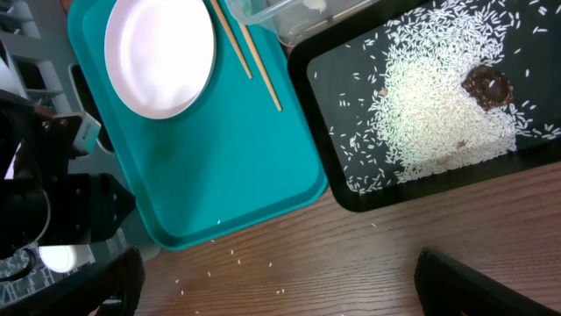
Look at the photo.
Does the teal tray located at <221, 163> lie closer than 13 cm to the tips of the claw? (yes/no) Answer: No
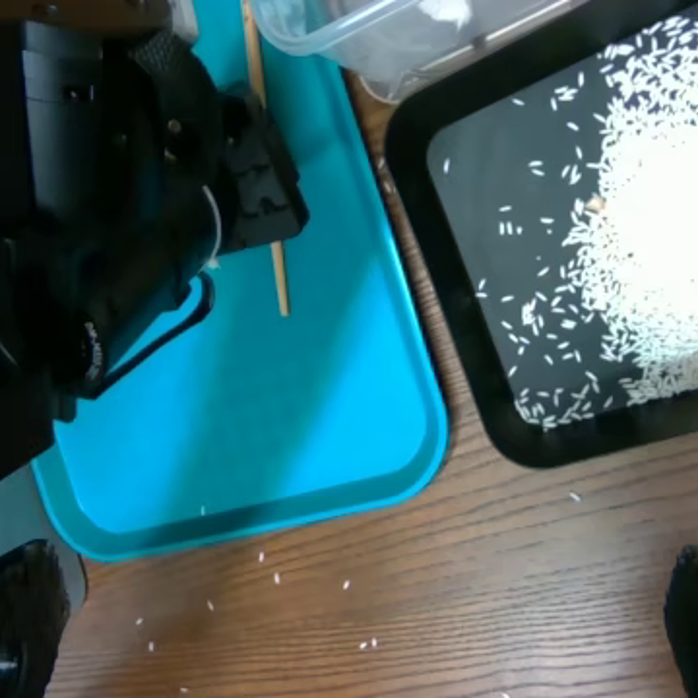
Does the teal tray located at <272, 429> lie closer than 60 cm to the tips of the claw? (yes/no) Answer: Yes
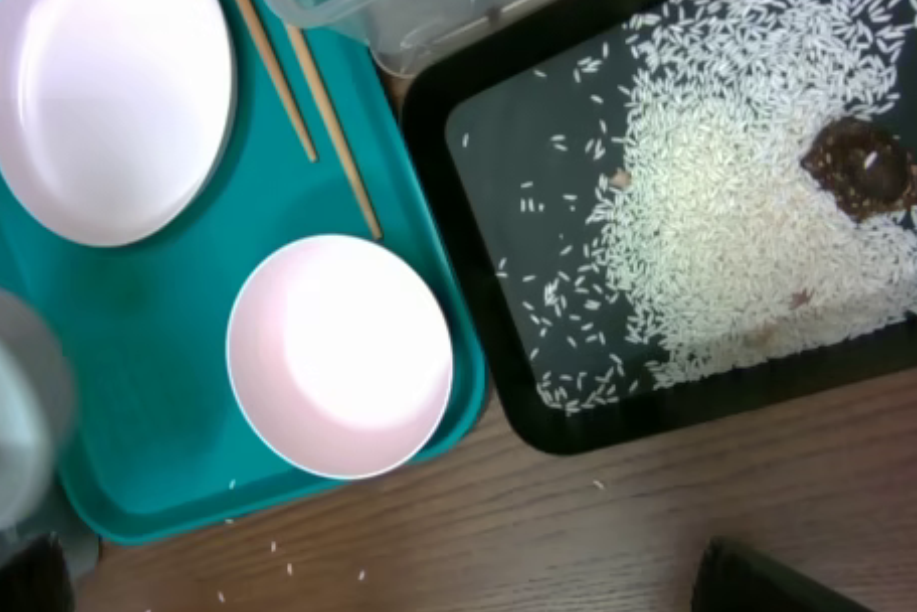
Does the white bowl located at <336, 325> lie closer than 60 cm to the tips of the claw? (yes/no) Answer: Yes
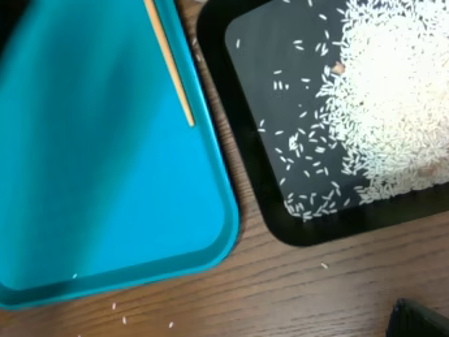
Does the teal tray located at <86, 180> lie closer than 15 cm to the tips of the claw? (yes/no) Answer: No
